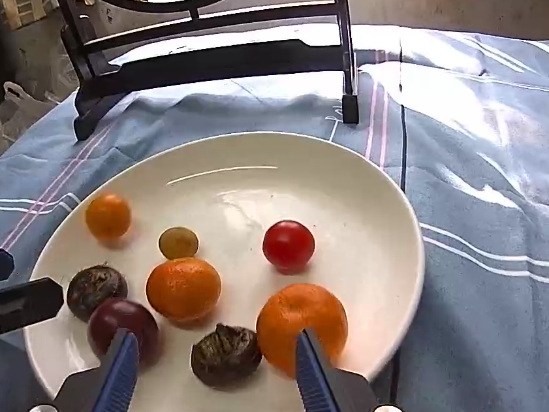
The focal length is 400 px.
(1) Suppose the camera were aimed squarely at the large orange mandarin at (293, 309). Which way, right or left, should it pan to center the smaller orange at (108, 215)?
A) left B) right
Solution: A
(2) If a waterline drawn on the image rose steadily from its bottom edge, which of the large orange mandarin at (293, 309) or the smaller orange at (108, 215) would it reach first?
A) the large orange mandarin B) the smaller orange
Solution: A
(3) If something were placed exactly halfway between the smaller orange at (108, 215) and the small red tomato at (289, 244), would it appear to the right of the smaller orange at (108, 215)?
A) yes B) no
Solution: A
